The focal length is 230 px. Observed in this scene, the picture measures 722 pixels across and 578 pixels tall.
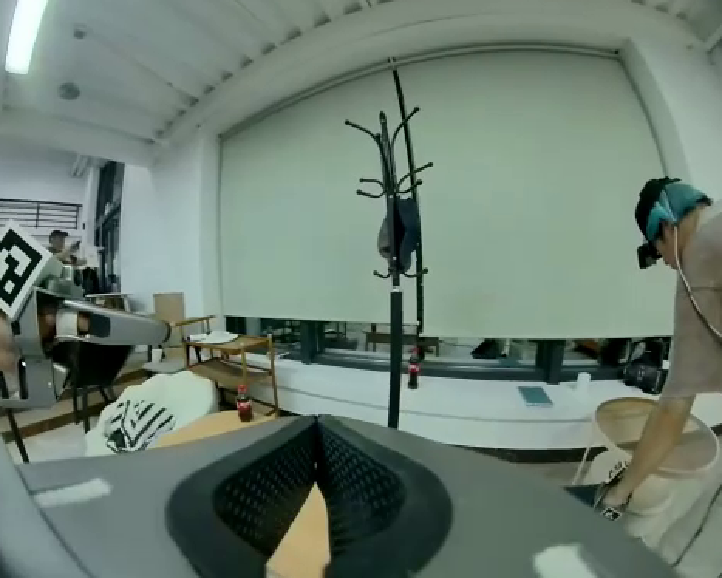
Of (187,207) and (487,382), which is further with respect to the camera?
(187,207)

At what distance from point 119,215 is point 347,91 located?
16.019 feet

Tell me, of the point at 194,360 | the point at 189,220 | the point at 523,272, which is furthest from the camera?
the point at 189,220

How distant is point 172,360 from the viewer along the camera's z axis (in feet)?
4.840

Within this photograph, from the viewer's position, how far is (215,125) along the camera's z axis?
5.783 feet

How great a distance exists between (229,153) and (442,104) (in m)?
1.890

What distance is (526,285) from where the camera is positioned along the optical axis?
1216 millimetres

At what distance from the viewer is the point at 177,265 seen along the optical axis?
1894 mm

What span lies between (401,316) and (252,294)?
138.5cm

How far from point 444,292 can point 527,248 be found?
1.755 ft

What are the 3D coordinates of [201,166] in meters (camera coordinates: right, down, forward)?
(-1.445, -1.188, 1.743)

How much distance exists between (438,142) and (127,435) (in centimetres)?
244.1

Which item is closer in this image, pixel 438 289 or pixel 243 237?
pixel 438 289

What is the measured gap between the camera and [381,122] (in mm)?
933

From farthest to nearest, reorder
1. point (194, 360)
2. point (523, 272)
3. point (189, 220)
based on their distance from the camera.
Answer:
1. point (189, 220)
2. point (194, 360)
3. point (523, 272)

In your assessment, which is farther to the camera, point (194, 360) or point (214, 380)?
point (194, 360)

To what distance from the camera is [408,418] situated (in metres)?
1.251

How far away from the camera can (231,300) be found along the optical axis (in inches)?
75.39

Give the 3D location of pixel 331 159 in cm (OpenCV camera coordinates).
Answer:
(-18.4, -92.1, 154.8)

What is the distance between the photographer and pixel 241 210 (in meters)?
1.832

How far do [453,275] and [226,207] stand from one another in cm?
197.7

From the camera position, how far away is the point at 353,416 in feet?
4.417

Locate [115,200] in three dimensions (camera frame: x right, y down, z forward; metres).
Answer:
(-5.170, -2.032, 3.203)
